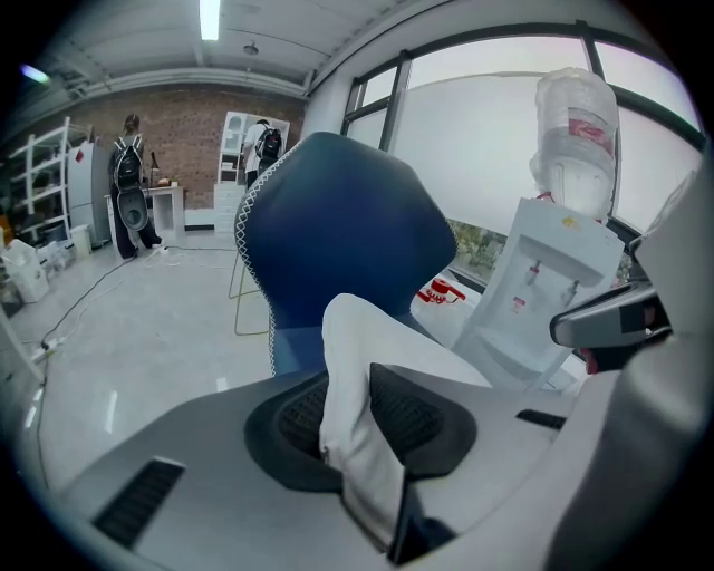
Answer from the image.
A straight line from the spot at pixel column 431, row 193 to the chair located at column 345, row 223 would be 1.325 m long.
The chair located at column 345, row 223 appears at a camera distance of 0.286 m.
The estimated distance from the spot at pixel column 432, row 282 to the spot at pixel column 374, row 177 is 0.408 m.
